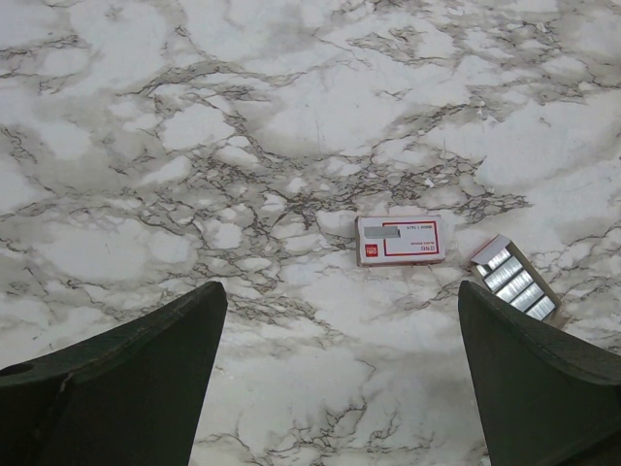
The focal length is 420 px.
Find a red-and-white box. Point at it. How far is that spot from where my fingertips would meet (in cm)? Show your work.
Where the fingertips would meet: pixel (340, 291), depth ≈ 14.9 cm
Red-and-white box: pixel (398, 240), depth ≈ 32.8 cm
Ahead = object depth - fingertip depth = 32.8 - 14.9 = 17.9 cm
Right of the fingertips ≈ 3.6 cm
Down from the fingertips ≈ -1.7 cm
Distance = √(ahead² + right² + down²) = √(17.9² + 3.6² + (-1.7)²) = 18.3 cm
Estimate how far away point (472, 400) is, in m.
0.322
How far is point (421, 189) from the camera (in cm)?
35.7
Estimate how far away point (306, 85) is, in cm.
36.9
